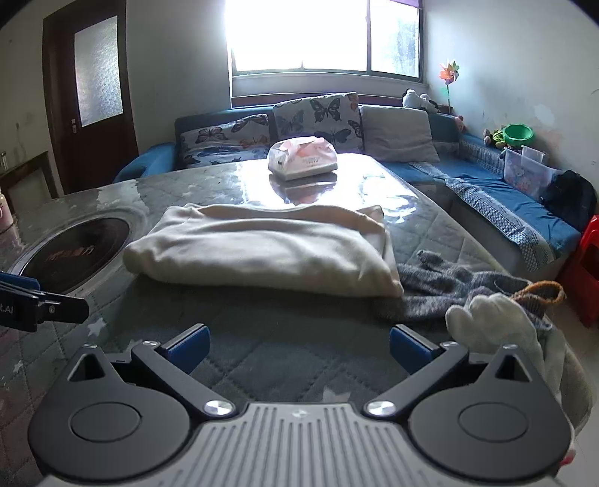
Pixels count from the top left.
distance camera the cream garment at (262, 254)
I'd say 25.6 cm.
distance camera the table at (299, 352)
I'd say 19.9 cm.
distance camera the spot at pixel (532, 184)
I'd say 126.3 cm.
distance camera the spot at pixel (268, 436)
I'd say 4.7 cm.
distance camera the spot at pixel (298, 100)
I'd say 168.7 cm.
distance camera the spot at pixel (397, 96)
I'd say 245.9 cm.
